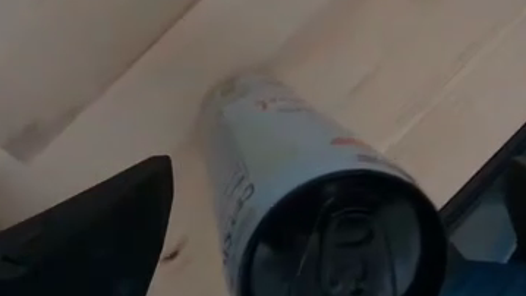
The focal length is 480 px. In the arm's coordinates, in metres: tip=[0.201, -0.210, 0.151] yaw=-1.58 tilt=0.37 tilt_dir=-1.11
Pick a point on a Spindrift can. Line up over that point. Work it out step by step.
Spindrift can: at (331, 229)
Where the gripper would land: (331, 170)
Gap right in the picture: about -0.001 m
Gap up in the picture: about -0.015 m
Picture right, in the arm's axes = (cos(yaw), sin(yaw)) = (cos(-1.58), sin(-1.58)) = (-0.009, -1.000)
Picture up, in the arm's axes = (-sin(yaw), cos(yaw)) = (1.000, -0.009)
Move = gap right * picture right + gap up * picture up = -0.001 * (-0.009, -1.000) + (-0.015) * (1.000, -0.009) = (-0.015, 0.001) m
Goal = tip + move = (0.201, -0.210) + (-0.015, 0.001) = (0.186, -0.209) m
Length of the move = sqrt((-0.015)^2 + 0.001^2) = 0.015 m
Lined up to begin with (within 0.02 m)? 0.015 < 0.02, so yes
